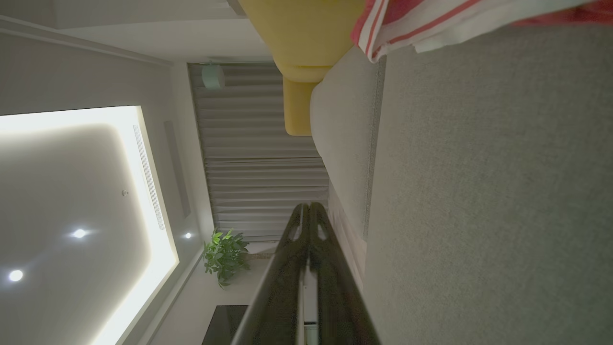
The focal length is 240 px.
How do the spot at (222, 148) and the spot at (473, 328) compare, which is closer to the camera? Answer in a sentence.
Between the spot at (222, 148) and the spot at (473, 328), the one more in the foreground is the spot at (473, 328).
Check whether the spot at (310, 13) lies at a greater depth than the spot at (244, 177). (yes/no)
No.
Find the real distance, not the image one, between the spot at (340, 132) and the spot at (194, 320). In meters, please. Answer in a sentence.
The vector from the spot at (340, 132) to the spot at (194, 320) has a length of 3.00 meters.
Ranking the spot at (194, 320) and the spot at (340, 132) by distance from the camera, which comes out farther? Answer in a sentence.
Out of the spot at (194, 320) and the spot at (340, 132), the one further from the camera is the spot at (194, 320).
